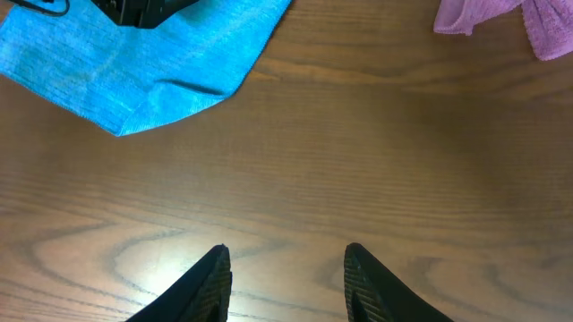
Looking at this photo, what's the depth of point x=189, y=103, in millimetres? 326
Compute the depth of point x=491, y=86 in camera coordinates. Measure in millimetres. 321
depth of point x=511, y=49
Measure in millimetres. 325
